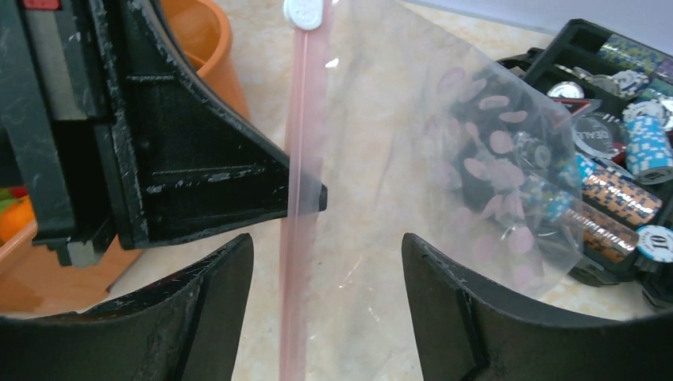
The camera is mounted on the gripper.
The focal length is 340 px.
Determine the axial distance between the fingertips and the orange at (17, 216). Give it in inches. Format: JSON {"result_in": 5.5}
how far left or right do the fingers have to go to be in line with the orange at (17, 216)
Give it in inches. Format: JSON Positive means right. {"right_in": -13.4}
